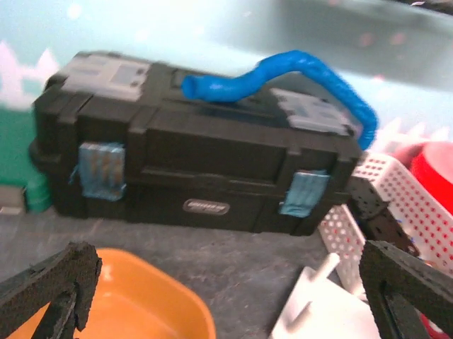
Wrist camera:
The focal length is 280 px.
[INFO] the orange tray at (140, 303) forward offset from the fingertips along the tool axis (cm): 14.3
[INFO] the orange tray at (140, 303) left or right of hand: left
